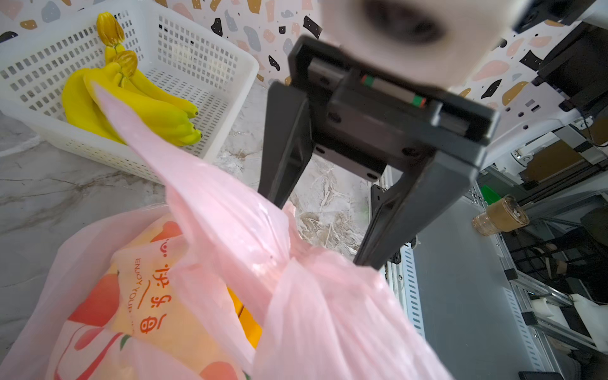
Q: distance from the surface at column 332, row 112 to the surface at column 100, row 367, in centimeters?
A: 21.0 cm
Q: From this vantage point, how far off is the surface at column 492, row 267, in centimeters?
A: 65.0 cm
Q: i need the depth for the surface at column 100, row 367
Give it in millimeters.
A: 140 mm
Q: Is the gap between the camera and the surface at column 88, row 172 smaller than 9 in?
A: No
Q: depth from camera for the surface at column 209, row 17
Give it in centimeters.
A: 56.6 cm
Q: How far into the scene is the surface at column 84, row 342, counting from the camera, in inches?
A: 6.1 in
